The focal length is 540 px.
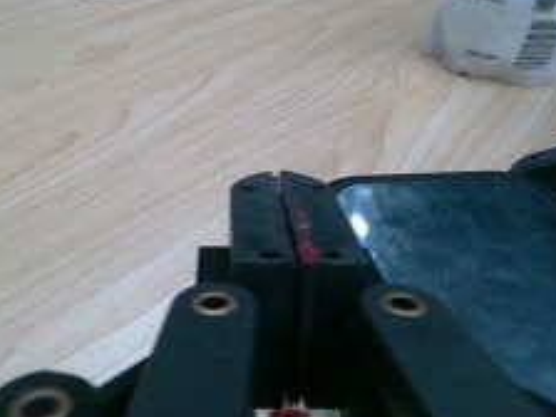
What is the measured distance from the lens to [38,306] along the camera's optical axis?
202mm

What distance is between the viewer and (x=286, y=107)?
1.043 feet

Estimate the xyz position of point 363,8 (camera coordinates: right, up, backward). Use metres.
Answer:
(0.067, 0.158, -0.429)

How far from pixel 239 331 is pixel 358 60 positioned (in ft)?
1.084

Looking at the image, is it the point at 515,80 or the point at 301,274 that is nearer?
the point at 301,274

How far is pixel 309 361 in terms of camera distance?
82 millimetres

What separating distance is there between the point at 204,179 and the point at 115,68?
116mm

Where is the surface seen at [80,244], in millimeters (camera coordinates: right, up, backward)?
(-85, -16, -226)

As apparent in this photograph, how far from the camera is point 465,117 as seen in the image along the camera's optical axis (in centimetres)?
33.5

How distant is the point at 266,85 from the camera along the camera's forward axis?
1.090 feet

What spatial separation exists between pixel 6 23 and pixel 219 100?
168 mm

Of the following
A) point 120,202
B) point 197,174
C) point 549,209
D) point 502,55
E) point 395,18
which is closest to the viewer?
point 549,209

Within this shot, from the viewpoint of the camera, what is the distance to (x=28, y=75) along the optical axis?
308mm

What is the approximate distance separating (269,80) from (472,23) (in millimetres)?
131

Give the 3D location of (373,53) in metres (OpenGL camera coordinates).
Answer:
(0.066, 0.108, -0.380)

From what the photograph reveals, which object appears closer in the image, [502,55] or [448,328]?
[448,328]

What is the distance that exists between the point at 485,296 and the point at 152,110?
0.236m

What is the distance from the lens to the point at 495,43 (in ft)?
1.140

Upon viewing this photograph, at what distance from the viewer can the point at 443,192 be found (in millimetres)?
136

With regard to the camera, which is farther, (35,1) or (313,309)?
(35,1)

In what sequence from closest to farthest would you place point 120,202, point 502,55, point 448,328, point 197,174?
point 448,328 < point 120,202 < point 197,174 < point 502,55

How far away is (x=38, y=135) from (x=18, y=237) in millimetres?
71

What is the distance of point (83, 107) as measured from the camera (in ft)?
0.963
